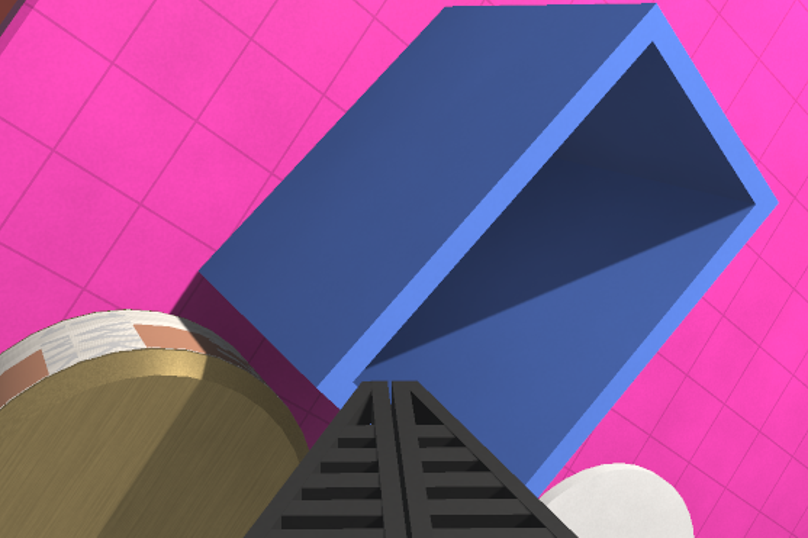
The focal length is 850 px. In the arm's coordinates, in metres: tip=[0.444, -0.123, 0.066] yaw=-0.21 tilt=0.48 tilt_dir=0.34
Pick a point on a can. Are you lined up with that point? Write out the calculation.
Can: pixel (110, 437)
Spot straight below the gripper: (358, 370)
Error right in the picture ≈ -0.037 m
Error up in the picture ≈ -0.023 m
Picture right, in the arm's axes = (cos(yaw), sin(yaw)) = (cos(-0.21), sin(-0.21)) = (0.978, -0.208)
Picture up, in the arm's axes = (-sin(yaw), cos(yaw)) = (0.208, 0.978)
Move = error right · picture right + error up · picture up = -0.037 · (0.978, -0.208) + (-0.023) · (0.208, 0.978) = (-0.041, -0.015) m
New position = tip + move = (0.444, -0.123) + (-0.041, -0.015) = (0.403, -0.138) m
Distance to move = √((-0.041)² + (-0.015)²) = 0.044 m
Lined up (within 0.02 m)? 0.044 ≥ 0.02, so no
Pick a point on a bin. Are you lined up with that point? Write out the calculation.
Bin: pixel (543, 261)
Spot straight below the gripper: (358, 370)
Error right in the picture ≈ 0.071 m
Error up in the picture ≈ 0.000 m
Picture right, in the arm's axes = (cos(yaw), sin(yaw)) = (cos(-0.21), sin(-0.21)) = (0.978, -0.208)
Picture up, in the arm's axes = (-sin(yaw), cos(yaw)) = (0.208, 0.978)
Move = error right · picture right + error up · picture up = 0.071 · (0.978, -0.208) + 0.000 · (0.208, 0.978) = (0.069, -0.015) m
New position = tip + move = (0.444, -0.123) + (0.069, -0.015) = (0.513, -0.138) m
Distance to move = √(0.069² + (-0.015)²) = 0.071 m
Lined up (within 0.02 m)? 0.071 ≥ 0.02, so no
